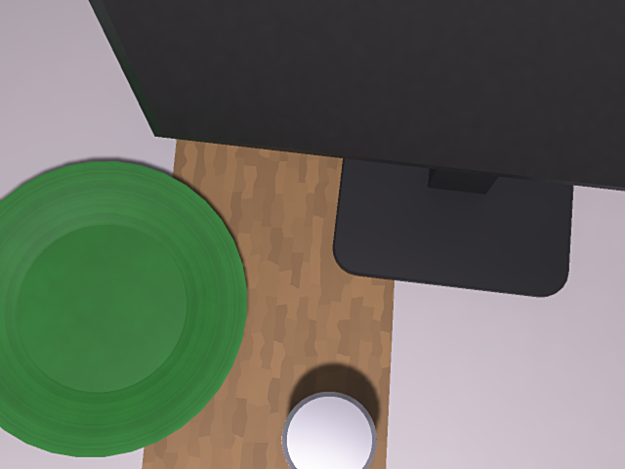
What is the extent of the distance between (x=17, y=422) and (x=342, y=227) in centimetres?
33.7

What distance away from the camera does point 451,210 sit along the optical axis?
0.843 m

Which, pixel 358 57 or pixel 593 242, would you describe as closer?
pixel 358 57

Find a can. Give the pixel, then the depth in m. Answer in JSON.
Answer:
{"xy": [329, 434], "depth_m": 0.698}

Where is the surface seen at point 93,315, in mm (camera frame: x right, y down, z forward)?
(-201, 74, 824)

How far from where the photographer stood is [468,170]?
2.473ft

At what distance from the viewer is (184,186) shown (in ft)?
2.739

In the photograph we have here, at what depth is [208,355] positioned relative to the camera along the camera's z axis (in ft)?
2.647

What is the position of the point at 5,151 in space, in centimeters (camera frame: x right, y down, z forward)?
(-29.5, -7.9, 86.4)

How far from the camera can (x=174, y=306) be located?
82.6 centimetres

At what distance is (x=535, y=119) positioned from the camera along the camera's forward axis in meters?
0.626

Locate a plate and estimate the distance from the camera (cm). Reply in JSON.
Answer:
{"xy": [112, 308], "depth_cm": 82.5}

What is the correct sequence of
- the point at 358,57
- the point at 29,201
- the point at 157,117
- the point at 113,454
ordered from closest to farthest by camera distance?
the point at 358,57, the point at 157,117, the point at 113,454, the point at 29,201

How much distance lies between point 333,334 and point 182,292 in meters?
0.145

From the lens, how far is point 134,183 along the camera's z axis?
2.755 ft

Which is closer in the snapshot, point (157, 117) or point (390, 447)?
point (157, 117)

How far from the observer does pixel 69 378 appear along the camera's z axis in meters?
0.810

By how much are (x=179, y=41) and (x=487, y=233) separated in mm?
385

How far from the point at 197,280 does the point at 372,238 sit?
16.6 centimetres
